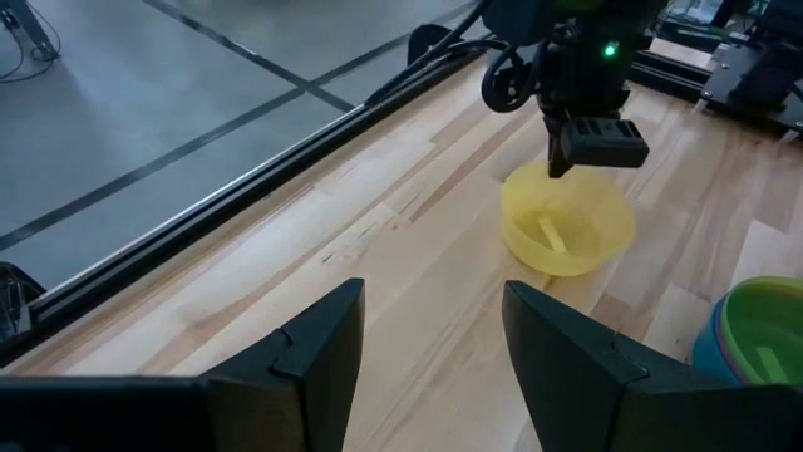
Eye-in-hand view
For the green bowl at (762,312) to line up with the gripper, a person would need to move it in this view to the left.
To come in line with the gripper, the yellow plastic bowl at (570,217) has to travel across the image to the left.
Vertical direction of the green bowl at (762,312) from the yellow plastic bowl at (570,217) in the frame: down
